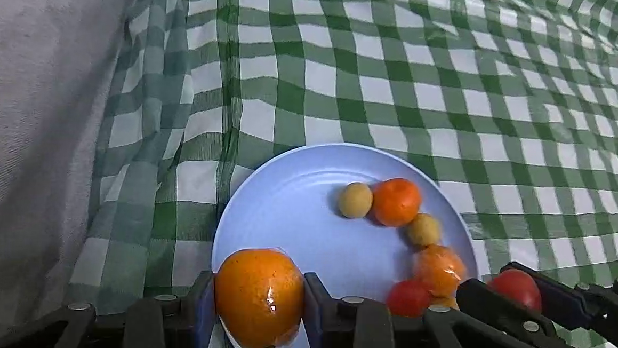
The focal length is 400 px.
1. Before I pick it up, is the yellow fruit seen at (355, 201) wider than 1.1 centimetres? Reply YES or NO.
YES
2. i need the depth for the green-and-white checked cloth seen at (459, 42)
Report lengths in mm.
416 millimetres
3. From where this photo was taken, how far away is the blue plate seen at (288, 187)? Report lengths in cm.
29.4 centimetres
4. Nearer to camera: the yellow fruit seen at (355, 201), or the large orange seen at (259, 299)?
the large orange
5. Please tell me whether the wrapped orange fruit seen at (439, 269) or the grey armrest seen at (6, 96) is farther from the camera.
the wrapped orange fruit
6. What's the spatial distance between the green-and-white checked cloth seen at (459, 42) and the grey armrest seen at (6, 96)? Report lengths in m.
0.464 metres
